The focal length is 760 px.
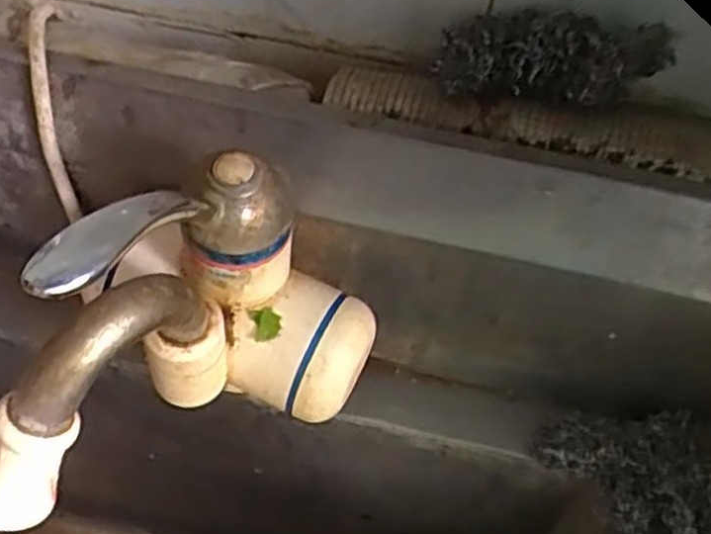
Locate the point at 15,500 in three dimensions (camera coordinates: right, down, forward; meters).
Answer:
(-0.125, 0.086, 0.278)

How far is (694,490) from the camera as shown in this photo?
0.380 meters

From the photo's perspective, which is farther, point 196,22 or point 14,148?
point 196,22

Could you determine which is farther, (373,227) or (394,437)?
(394,437)

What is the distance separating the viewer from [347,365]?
1.162ft

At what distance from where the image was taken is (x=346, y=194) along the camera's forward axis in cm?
38.3

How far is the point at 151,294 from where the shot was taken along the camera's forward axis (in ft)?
0.908

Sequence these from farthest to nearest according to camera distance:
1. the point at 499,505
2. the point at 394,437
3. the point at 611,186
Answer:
the point at 499,505 > the point at 394,437 > the point at 611,186

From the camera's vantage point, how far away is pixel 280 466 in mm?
499

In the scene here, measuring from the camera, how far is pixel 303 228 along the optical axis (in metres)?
0.391

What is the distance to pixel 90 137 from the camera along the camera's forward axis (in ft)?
1.283

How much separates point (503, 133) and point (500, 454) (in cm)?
17.7

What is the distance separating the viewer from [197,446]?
501 mm

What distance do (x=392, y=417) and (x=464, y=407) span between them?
4.5cm

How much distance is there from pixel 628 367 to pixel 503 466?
8.9 centimetres

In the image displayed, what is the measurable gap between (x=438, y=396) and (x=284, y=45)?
0.749 feet

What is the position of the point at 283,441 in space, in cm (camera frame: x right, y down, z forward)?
(-4.5, 10.8, 47.0)

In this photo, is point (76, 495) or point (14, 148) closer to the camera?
point (14, 148)

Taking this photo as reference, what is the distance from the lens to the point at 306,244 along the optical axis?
397 millimetres

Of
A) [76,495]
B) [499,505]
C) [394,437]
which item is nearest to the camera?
[394,437]

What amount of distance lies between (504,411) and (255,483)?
0.184 meters

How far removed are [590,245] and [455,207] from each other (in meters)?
0.069

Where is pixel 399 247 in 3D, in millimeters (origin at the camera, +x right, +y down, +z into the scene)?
(22, -10, 388)
